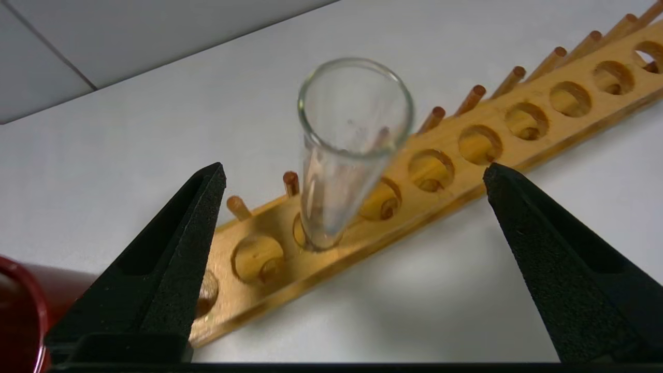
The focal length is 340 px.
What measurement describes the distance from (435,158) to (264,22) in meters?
0.213

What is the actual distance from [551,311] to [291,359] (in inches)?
6.45

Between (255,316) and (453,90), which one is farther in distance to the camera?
(453,90)

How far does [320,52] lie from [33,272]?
0.243 meters

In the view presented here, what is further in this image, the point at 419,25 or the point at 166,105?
the point at 419,25

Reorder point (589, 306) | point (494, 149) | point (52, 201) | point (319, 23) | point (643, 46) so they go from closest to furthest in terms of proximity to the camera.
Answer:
point (589, 306)
point (494, 149)
point (643, 46)
point (52, 201)
point (319, 23)

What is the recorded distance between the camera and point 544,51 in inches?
11.72

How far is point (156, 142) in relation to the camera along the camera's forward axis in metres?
0.255

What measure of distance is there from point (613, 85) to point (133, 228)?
1.041 ft

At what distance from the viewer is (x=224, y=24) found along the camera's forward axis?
277mm

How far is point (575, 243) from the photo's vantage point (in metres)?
0.080

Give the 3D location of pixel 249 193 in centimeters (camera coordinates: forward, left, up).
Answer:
(24.2, 5.7, -0.7)

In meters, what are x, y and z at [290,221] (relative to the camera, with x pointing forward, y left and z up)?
(0.145, 0.016, -0.016)

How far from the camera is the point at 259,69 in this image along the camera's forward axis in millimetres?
281

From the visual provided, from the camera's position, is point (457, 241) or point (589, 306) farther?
point (457, 241)

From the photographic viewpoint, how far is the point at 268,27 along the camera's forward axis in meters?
0.297

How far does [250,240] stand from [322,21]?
235 millimetres

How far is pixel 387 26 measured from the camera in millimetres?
302

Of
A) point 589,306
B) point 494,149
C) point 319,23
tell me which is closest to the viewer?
point 589,306

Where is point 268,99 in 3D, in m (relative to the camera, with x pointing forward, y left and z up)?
(0.271, 0.049, 0.068)

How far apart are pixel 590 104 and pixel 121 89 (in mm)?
326

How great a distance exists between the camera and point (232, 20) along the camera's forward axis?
27.7 cm

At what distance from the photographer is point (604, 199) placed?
0.251 m
